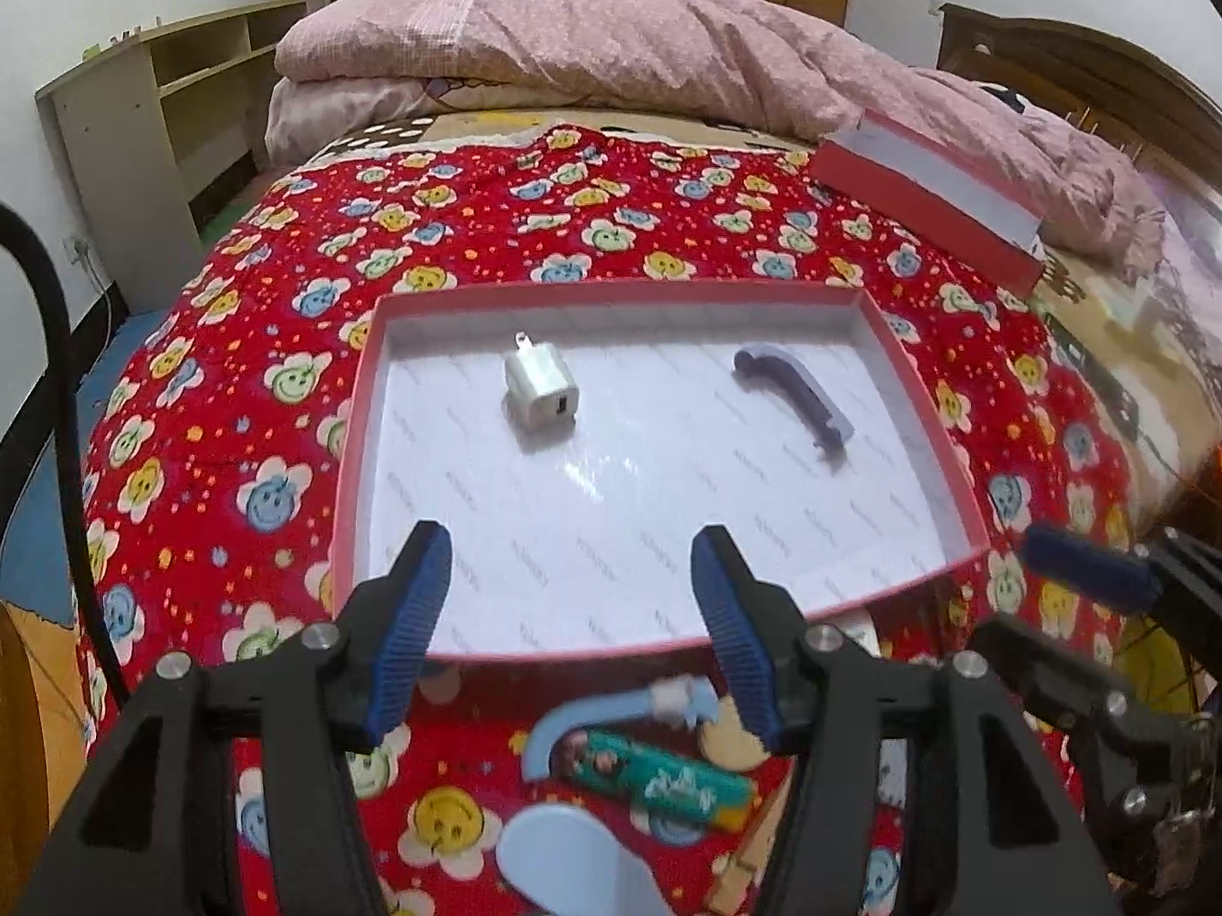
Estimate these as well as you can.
Prompt: Consider the green printed tube. Is the shallow red-edged box at pixel [354, 414] to its right or its left in the image?
Response: left

Prompt: which way does the small white cube-shaped charger plug need to move to get to the shallow red-edged box at pixel [354, 414]? left or right?
Response: left

Prompt: In the image, to move the green printed tube to the curved lilac plastic handle, is the direction down or up?
Response: up

Prompt: Horizontal position check: is the curved lilac plastic handle right or left of the shallow red-edged box at pixel [354, 414] in the image?
Response: right

Prompt: The small white cube-shaped charger plug narrower than 0.058 meters? True or false?
Response: True.

Prompt: In this photo, which way must the green printed tube travel vertically to reach the shallow red-edged box at pixel [354, 414]: up or down?
Response: up

Prompt: Direction in the image for moving the green printed tube to the small white cube-shaped charger plug? Answer up or down.
Response: up

